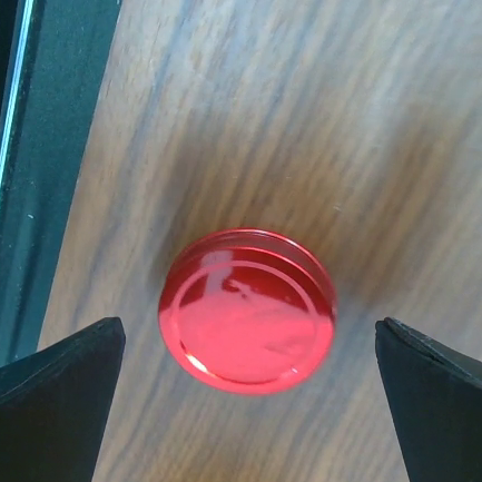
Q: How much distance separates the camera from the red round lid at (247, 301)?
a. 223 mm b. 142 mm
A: b. 142 mm
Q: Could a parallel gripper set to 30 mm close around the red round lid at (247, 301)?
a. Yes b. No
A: b. No
